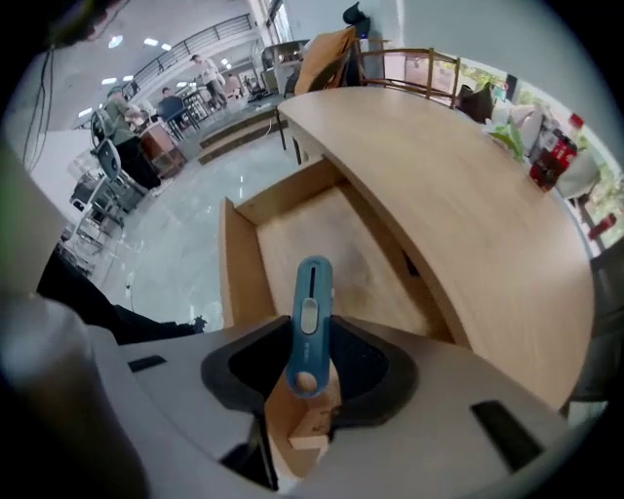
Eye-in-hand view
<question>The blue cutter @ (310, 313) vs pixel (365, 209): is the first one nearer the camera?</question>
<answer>yes</answer>
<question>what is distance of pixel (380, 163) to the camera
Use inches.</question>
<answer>Depth: 5.4 in.</answer>
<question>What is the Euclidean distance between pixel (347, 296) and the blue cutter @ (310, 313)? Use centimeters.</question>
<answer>The distance is about 10.4 cm.</answer>
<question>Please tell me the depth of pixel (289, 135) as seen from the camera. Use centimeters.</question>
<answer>Somewhere near 121.5 cm.</answer>
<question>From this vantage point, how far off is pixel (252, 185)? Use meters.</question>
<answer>I'd say 0.941 m.</answer>
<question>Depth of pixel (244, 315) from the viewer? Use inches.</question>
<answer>6.0 in.</answer>
